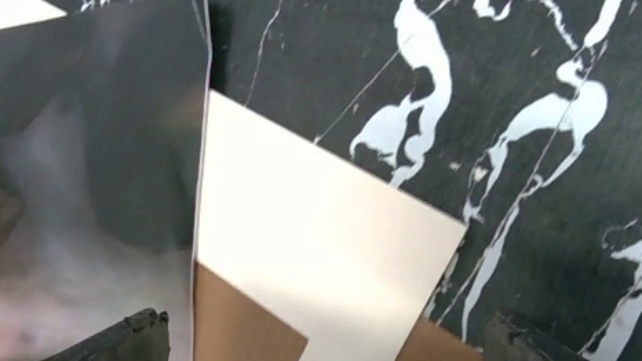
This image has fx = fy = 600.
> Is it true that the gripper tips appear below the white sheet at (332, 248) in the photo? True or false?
True.
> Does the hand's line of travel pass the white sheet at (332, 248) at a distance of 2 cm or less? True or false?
true
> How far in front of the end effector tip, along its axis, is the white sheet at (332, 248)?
Around 1.2 in to go.
